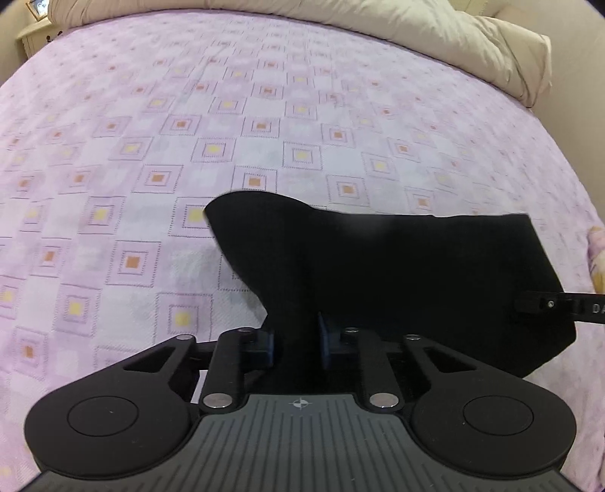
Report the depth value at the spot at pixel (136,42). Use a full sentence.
The range from the camera to the spot at pixel (136,42) is 33.2 cm.

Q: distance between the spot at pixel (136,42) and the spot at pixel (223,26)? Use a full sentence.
From the spot at pixel (136,42) to the spot at pixel (223,26) it is 17.1 cm.

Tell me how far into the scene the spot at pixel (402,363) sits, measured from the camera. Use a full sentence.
The camera's distance to the spot at pixel (402,363) comes out to 8.6 cm.

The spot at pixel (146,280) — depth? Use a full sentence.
Judging by eye, the spot at pixel (146,280) is 17.6 cm from the camera.

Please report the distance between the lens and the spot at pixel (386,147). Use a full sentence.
In this image, the depth of the spot at pixel (386,147) is roughly 29.8 cm.

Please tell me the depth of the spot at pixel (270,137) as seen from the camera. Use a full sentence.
Along the camera's viewing axis, the spot at pixel (270,137) is 26.4 cm out.

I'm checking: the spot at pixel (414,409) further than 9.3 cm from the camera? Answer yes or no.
no

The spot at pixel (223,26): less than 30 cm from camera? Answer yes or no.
no

